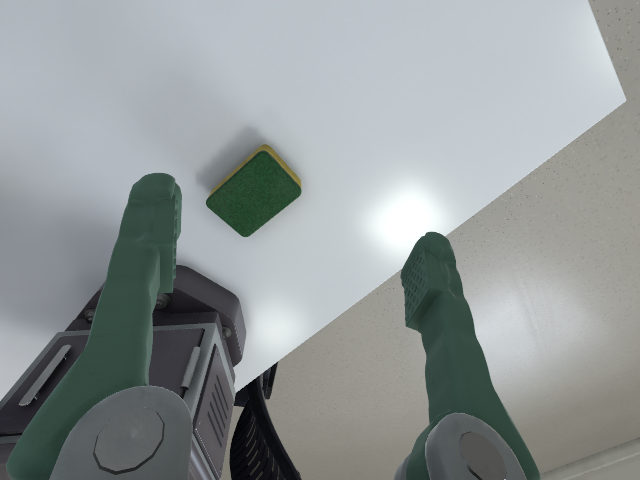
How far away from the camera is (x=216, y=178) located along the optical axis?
1.174 ft

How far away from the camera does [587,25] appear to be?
298mm

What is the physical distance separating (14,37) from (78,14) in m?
0.065

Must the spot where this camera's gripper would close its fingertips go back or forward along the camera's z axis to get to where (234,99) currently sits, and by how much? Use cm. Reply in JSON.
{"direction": "forward", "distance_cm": 17.8}

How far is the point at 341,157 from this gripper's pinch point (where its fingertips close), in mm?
239

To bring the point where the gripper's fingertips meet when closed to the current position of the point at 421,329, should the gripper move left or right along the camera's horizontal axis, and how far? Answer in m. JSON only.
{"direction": "right", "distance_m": 0.045}

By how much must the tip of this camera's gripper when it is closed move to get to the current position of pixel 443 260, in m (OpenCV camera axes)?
(0.059, 0.012, -0.009)

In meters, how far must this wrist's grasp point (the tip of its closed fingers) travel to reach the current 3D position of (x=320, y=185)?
0.244

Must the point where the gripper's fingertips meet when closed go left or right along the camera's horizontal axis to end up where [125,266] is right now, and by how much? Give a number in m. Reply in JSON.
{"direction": "left", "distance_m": 0.043}

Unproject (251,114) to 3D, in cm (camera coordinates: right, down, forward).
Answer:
(-7.3, -13.3, 32.2)

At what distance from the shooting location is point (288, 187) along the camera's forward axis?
1.101 ft

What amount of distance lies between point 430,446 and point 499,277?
66.21 inches

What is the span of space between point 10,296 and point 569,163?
1.655 metres

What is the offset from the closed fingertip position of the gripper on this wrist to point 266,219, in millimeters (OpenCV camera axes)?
(-55, -20, 220)

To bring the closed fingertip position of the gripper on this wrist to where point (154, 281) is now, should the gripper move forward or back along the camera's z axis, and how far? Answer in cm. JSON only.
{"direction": "back", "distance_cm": 5.0}

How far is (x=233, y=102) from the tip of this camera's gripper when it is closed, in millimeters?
242

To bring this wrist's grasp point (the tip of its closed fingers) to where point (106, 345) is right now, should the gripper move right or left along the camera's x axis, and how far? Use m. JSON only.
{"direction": "left", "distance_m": 0.035}

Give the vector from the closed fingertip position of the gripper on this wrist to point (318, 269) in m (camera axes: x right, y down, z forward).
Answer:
(0.005, 0.047, 0.307)

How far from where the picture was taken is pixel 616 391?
217.9 cm

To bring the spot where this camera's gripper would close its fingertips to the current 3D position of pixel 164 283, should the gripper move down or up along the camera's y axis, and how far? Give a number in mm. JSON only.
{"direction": "down", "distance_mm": 18}
